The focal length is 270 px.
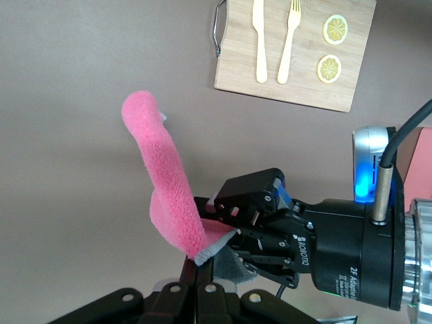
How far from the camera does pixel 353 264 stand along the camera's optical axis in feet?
0.637

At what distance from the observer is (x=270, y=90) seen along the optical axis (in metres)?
0.579

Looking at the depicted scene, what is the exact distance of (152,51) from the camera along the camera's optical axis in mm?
493

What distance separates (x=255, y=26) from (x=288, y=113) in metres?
0.197

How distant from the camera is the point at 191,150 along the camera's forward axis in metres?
0.561

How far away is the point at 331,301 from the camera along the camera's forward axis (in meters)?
0.808

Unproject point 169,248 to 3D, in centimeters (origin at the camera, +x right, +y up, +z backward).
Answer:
(-10.4, -19.5, -59.9)

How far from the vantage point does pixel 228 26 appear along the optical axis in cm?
51.8

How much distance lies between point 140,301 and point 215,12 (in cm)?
52.7

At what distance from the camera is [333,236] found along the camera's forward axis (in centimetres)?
20.1

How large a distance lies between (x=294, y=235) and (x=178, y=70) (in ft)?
1.338

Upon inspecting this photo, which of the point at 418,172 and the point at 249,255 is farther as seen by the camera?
the point at 418,172

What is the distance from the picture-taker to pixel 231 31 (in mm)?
522

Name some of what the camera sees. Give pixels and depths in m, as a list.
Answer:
- cloth [162, 184]: 0.158 m

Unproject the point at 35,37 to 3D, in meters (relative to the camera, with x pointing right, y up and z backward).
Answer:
(-0.293, 0.202, -0.434)

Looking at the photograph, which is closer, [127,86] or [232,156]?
[127,86]

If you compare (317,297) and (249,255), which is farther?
(317,297)

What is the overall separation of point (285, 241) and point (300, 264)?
2.4 centimetres
